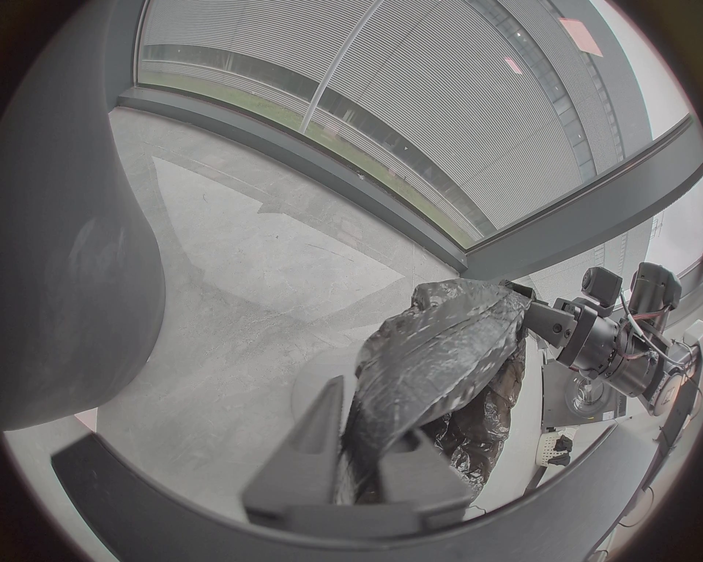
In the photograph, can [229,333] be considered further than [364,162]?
No

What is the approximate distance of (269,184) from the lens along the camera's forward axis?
1.310ft

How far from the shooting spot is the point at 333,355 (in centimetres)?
34.6

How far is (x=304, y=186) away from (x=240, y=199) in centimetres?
16.9

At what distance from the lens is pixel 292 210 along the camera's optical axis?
407 millimetres

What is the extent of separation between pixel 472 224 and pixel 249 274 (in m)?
0.690

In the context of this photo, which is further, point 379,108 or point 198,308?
point 379,108

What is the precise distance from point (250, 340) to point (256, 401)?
0.328 feet

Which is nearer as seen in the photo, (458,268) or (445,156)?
(445,156)

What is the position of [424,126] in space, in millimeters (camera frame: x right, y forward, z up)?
(176, 358, 375)

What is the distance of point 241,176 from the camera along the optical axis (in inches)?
14.47

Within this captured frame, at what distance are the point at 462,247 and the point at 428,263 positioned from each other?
0.212 m

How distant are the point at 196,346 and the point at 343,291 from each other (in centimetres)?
29.3

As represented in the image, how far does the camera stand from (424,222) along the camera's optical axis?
601 millimetres

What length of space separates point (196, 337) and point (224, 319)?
0.182 ft

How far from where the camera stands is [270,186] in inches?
15.70

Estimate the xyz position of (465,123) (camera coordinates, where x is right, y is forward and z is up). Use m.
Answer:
(0.270, 0.320, 0.374)

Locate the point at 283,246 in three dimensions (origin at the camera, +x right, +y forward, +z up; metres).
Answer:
(-0.137, 0.369, 0.072)

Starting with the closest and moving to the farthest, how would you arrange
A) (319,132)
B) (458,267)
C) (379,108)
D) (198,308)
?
(198,308) → (379,108) → (319,132) → (458,267)

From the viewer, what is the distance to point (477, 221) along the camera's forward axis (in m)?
0.564

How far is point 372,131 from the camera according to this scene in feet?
1.317

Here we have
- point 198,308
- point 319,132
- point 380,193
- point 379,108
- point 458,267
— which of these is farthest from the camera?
point 458,267

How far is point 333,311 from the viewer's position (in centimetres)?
37.9
